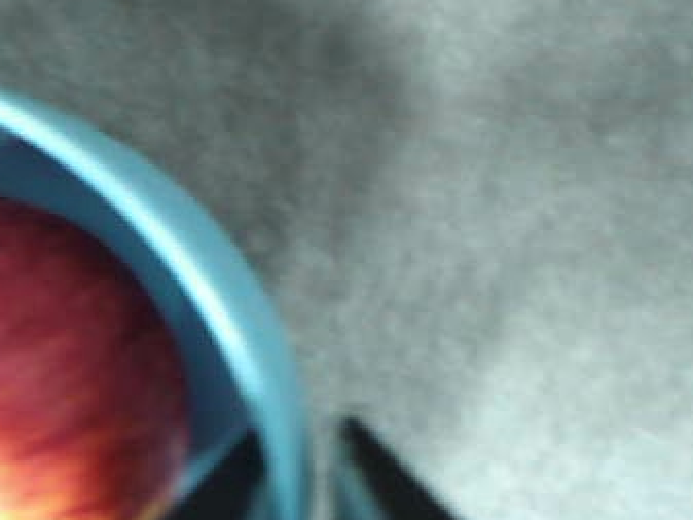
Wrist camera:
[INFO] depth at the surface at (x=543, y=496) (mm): 163
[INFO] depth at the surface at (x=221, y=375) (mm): 146
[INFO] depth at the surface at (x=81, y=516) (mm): 118
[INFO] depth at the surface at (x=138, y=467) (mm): 125
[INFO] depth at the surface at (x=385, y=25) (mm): 151
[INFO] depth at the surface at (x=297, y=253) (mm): 163
